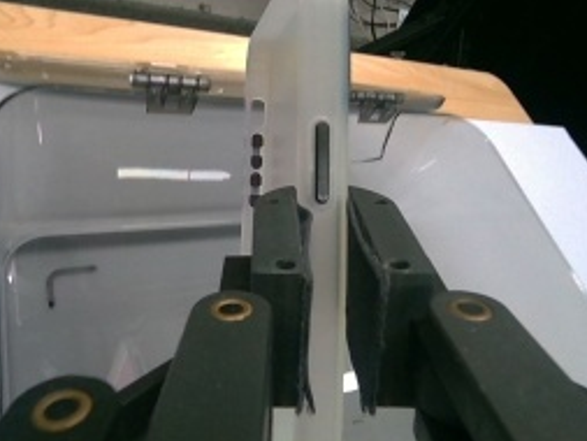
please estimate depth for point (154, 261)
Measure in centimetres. about 25.5 cm
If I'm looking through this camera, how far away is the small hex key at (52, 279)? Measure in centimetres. about 22.8 cm
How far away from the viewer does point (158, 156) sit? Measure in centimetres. about 22.6 cm
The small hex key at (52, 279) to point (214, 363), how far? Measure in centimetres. about 19.6 cm
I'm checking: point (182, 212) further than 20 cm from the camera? yes
